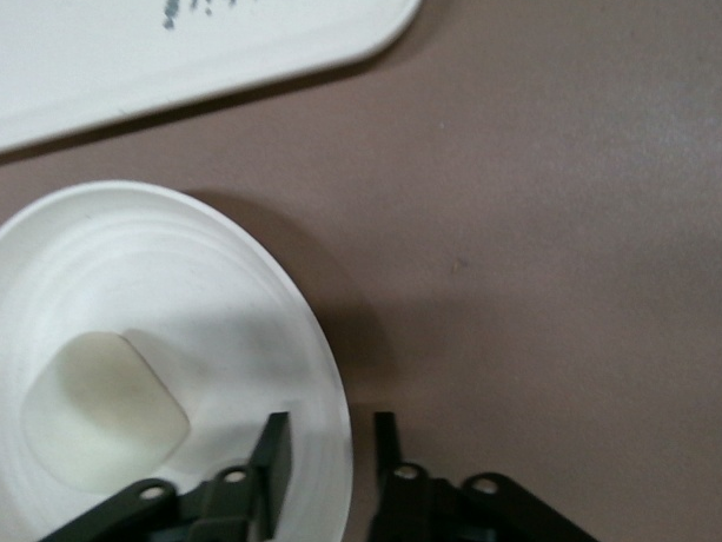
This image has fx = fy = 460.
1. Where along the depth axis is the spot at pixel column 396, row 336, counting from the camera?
178mm
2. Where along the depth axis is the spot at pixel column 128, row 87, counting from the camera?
198mm
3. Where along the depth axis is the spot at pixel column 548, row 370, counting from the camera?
164mm
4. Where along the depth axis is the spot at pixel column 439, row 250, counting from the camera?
172mm
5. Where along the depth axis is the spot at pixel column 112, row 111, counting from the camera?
201mm
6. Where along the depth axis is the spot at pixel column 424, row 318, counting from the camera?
175mm
